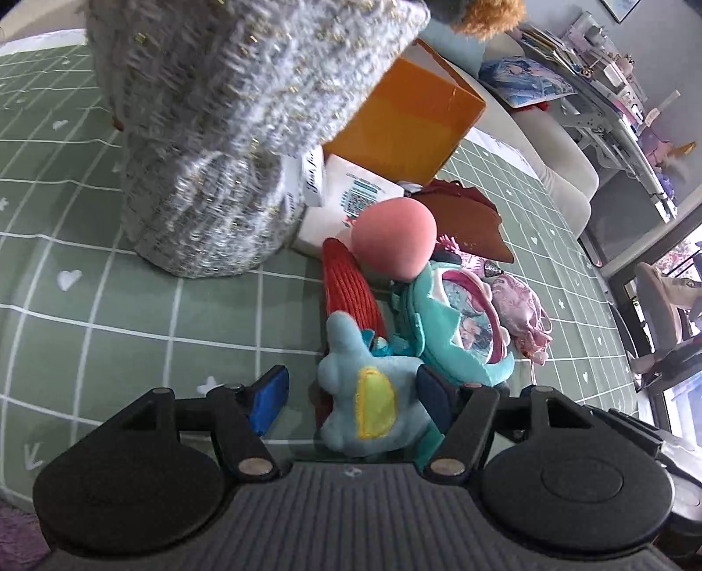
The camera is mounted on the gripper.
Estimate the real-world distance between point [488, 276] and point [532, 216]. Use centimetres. approx. 25.2 cm
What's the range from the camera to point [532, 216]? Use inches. approx. 17.5 in
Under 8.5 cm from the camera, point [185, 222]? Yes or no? no
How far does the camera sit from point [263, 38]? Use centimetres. approx. 6.0 cm
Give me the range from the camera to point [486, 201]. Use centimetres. approx. 29.3 cm
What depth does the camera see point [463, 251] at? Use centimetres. approx. 24.0 cm
